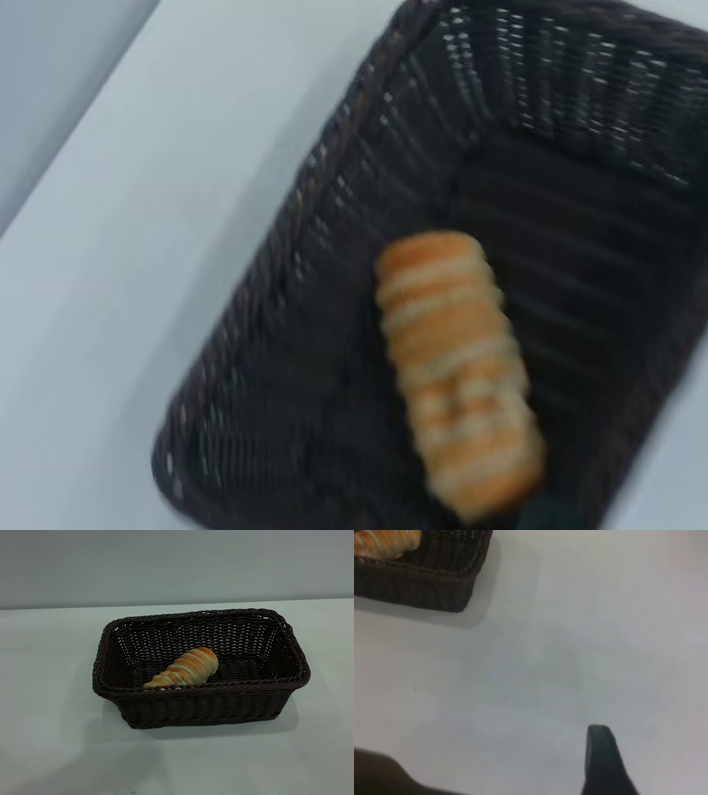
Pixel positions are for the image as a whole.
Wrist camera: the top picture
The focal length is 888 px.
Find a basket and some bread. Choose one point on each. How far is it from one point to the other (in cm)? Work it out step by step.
Basket: pixel (297, 406), depth: about 49.0 cm
Bread: pixel (458, 376), depth: about 45.1 cm
Offset in the image plane: about 8.9 cm
Depth offset = 49.0 - 45.1 = 3.9 cm
Distance = sqrt(offset in the image plane^2 + depth offset^2) = sqrt(8.9^2 + 3.9^2) = 9.7 cm
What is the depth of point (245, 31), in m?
0.582
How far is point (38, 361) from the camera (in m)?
0.538
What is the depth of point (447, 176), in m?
0.535
